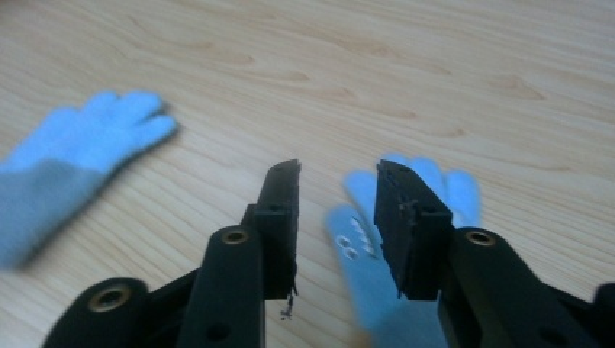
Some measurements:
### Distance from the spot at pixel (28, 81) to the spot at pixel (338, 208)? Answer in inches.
approx 10.1 inches

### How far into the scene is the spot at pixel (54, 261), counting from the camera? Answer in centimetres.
It's about 16.2 centimetres away.

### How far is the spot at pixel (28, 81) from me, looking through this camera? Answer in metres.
Depth: 0.240 metres.

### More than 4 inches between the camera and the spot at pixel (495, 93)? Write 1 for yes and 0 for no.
1

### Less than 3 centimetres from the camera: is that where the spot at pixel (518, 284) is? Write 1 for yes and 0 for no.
0

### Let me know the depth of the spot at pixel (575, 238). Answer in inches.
I'd say 6.6 inches.

